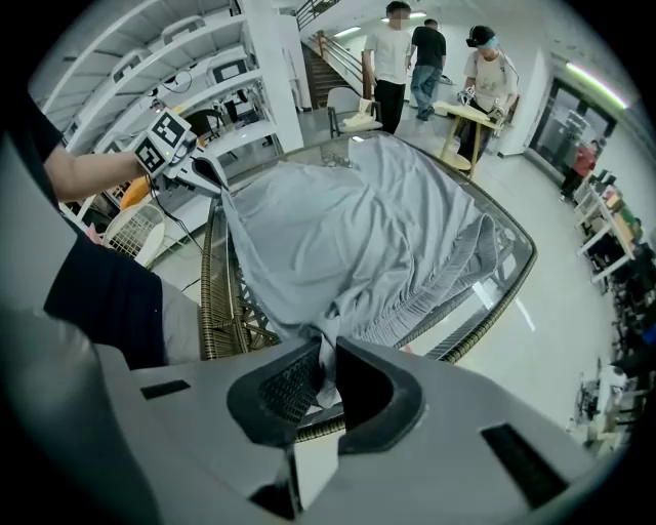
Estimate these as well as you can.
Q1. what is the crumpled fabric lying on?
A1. a glass-topped table

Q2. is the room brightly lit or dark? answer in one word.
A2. bright

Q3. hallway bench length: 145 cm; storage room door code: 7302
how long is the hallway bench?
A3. the hallway bench is 145 cm long.

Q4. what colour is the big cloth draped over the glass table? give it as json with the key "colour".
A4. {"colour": "grey"}

Q5. depth from camera for the pants @ [350, 225]
Answer in millimetres. Format: JSON
A5. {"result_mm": 242}

Q6. From where this photo was taken, how far away is the spot at pixel [452, 287] (millimetres)? Format: JSON
A6. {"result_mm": 162}

